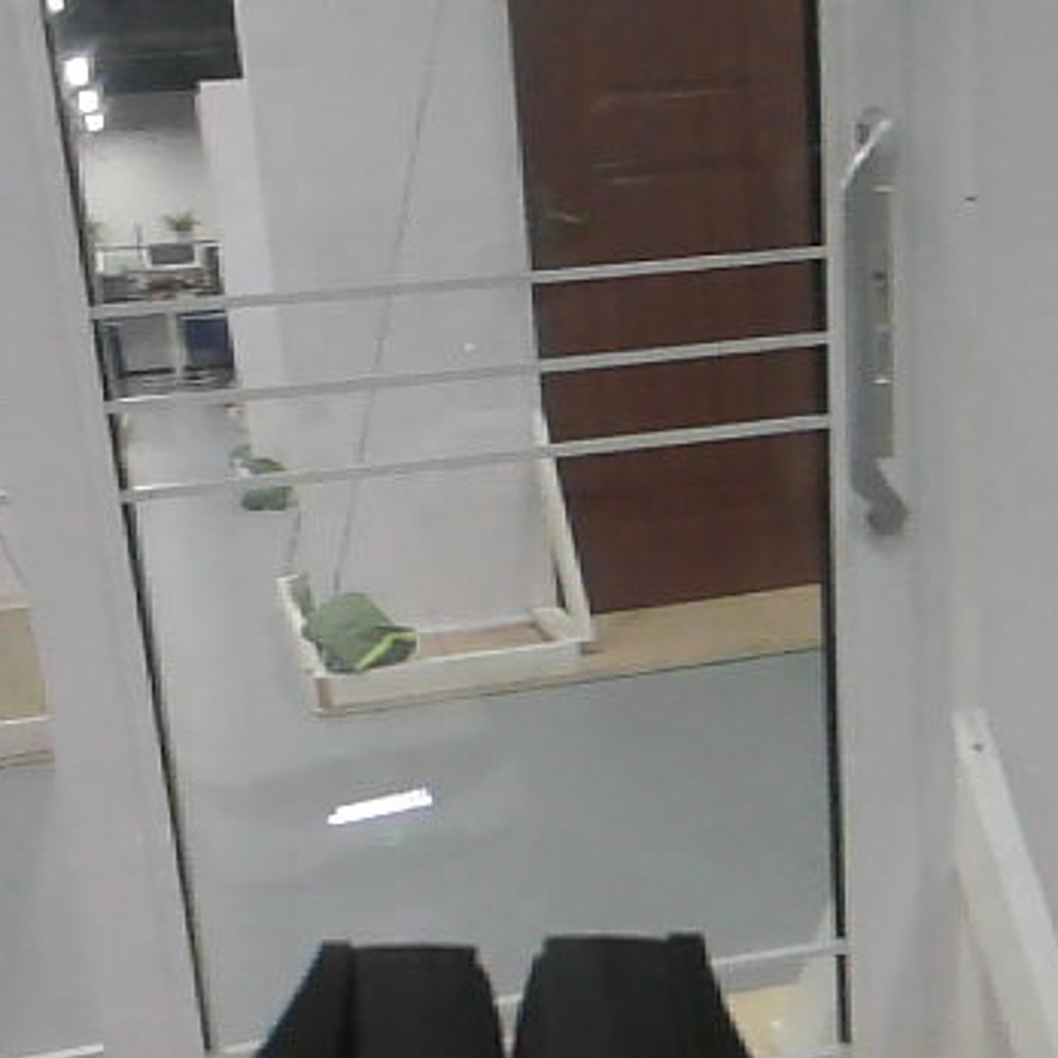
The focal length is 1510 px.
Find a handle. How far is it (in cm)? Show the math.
Pixel: (867, 174)
Edges: (866, 114), (880, 533)
Size in the image = √((880 − 866)² + (533 − 114)²) = 419 px
True size ≈ 33.1 cm
Distance from the camera = focal length × true size / size in the image = 1510 × 33.1 / 419 = 119.3 cm
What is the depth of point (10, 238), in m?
1.077
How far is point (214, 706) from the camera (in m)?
1.186
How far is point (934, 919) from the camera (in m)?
1.345
